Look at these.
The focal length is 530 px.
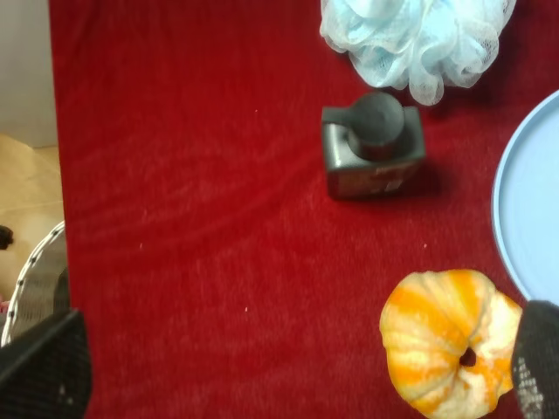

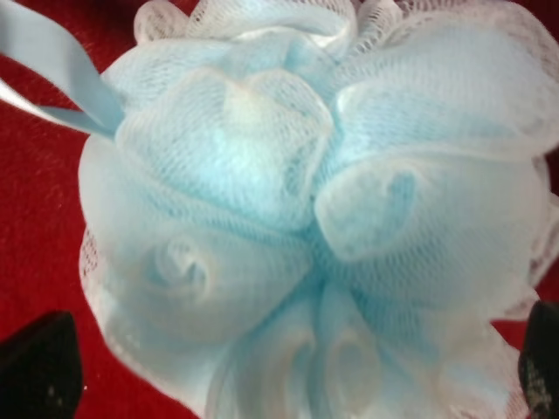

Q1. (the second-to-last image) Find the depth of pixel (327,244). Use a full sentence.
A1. The camera is separated from pixel (327,244) by 42.9 cm.

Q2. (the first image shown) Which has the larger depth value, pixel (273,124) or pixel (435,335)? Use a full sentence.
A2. Of pixel (273,124) and pixel (435,335), the more distant from the viewpoint is pixel (273,124).

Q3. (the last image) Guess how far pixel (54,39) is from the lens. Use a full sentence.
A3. The camera sees pixel (54,39) at a depth of 15.1 cm.

